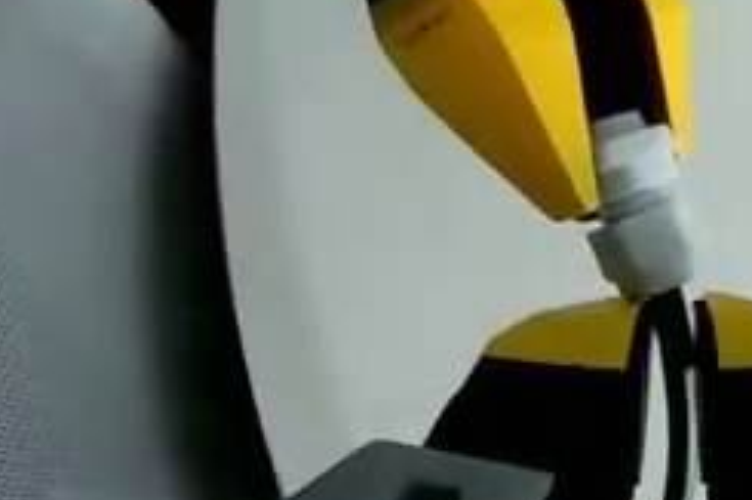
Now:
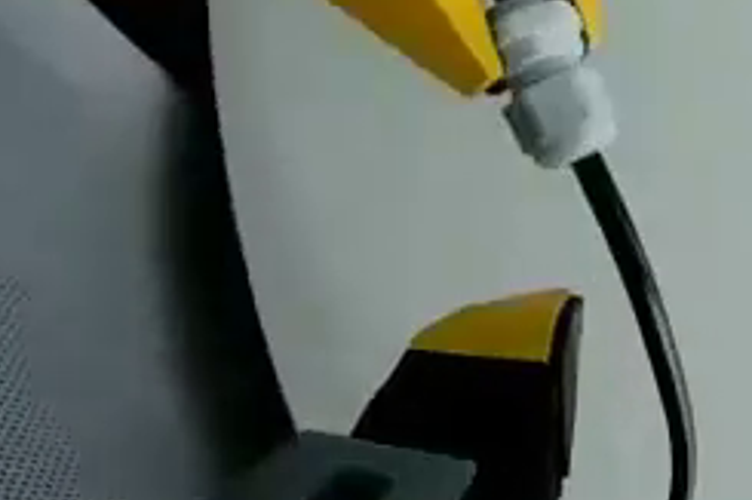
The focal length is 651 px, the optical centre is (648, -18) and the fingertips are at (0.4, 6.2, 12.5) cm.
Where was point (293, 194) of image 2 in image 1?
[284, 180]
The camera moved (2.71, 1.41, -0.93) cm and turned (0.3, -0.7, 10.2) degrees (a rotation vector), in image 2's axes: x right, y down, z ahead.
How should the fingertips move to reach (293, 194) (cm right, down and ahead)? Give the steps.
In image 1: (284, 180)
Lens distortion: too large to triangulate
Depth by eye ≈ 27.2 cm
Right of the camera ≈ -17.4 cm
Down from the camera ≈ 10.4 cm
From the fingertips = (right, down, depth) - fingertips = (-17.4, 10.4, 27.2) - (0.4, 6.2, 12.5) = (-17.8, 4.2, 14.7) cm
Would closing now pinch that exact spot? no
